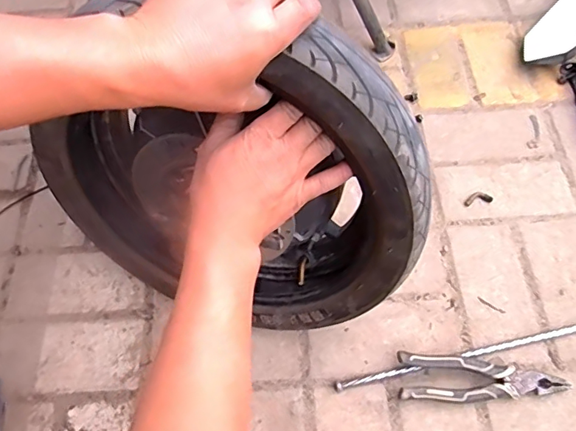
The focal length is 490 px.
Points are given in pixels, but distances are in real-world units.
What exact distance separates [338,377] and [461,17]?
2.145ft

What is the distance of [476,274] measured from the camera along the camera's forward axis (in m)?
0.65

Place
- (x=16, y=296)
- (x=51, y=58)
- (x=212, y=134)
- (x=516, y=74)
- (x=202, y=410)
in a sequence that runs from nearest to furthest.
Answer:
(x=51, y=58)
(x=202, y=410)
(x=212, y=134)
(x=16, y=296)
(x=516, y=74)

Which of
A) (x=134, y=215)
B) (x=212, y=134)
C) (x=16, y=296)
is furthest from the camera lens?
(x=16, y=296)

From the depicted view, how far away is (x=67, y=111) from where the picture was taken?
280 millimetres

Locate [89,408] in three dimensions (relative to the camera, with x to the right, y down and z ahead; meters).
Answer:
(-0.239, 0.232, 0.584)

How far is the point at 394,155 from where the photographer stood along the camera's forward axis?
36.4cm

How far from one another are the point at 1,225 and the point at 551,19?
92.6 centimetres

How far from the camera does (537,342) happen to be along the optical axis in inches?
23.75

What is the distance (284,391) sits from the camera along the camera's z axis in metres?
0.59

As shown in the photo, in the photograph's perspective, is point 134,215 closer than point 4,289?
Yes

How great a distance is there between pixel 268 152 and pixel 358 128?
69mm

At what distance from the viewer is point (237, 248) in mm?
355

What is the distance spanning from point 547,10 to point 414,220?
2.190 feet

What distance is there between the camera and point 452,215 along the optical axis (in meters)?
0.69

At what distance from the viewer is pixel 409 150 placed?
37.2 centimetres

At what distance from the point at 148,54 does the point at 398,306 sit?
0.47m

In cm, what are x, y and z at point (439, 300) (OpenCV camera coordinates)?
(19.5, 10.9, 63.5)

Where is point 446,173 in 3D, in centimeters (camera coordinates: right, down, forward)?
(23.2, -6.1, 72.3)

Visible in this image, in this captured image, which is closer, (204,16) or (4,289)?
(204,16)

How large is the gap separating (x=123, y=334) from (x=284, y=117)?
1.299 ft

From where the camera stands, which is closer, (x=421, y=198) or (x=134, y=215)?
(x=421, y=198)

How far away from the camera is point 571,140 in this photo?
2.424 ft
